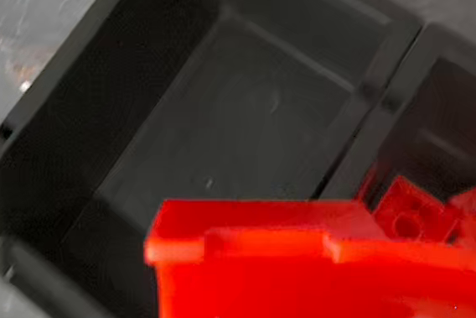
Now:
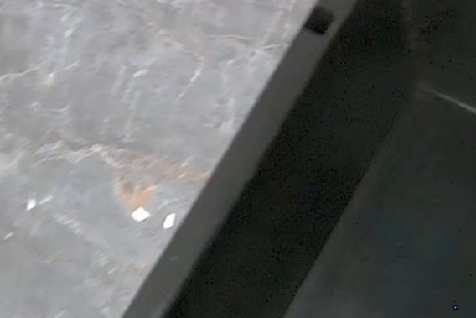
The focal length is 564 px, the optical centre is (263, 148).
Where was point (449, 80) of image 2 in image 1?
[239, 6]
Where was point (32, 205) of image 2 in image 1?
out of view
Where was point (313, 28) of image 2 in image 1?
out of view
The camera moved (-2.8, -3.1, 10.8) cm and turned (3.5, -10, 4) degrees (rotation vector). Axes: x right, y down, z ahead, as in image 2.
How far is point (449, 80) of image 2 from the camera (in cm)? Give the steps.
Match in image 1: (239, 6)
Lens distortion: small, but non-square pixels can throw off triangulation
Depth by eye ≈ 19.0 cm
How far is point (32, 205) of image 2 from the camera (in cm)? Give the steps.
Match in image 1: out of view, so can't triangulate
Depth by eye ≈ 25.7 cm
